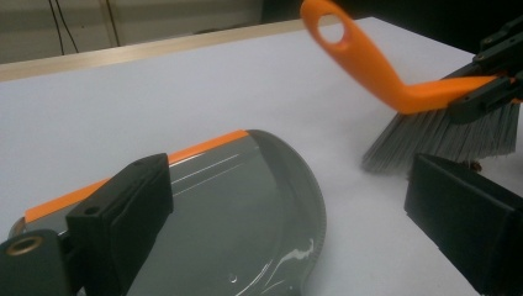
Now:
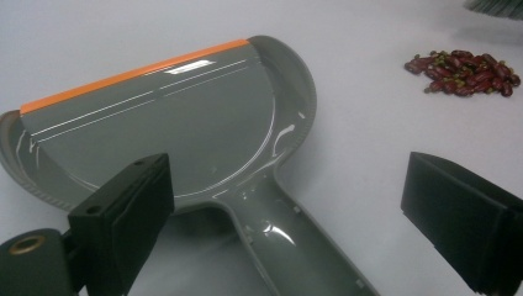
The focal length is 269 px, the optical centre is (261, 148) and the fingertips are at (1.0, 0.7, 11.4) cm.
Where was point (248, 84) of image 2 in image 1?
[253, 177]
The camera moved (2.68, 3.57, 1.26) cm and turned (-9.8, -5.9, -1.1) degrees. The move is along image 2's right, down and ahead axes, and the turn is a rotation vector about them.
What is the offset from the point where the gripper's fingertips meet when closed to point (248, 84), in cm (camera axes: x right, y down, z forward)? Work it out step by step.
Same point in image 1: (253, 177)
Lens distortion: small
With the camera's turn undone = (253, 177) rotated by (9.8, 5.9, 1.1) degrees = (281, 131)
Parallax in y = 131 - 84 = 47 px
Pixels from centre = 131 - 148 = -17 px
Depth = (focal length * move down - pixels from centre * move ahead) / parallax = (269 * 3.57 - (-17) * 1.26) / 47 = (960.33 - (-21.42)) / 47 = 981.75 / 47 = 20.9 cm
Right of the camera = (x - centre x) * depth / focal length = (248 - 261) * 20.9 / 269 = -1.0 cm
Down from the camera = (y - centre y) * depth / focal length = (84 - 148) * 20.9 / 269 = -5.0 cm
Offset = (right, down, depth) - fingertips = (-1.0, -5.0, 20.9) - (1.0, 0.7, 11.4) = (-2.0, -5.7, 9.5) cm
Between the fingers? no
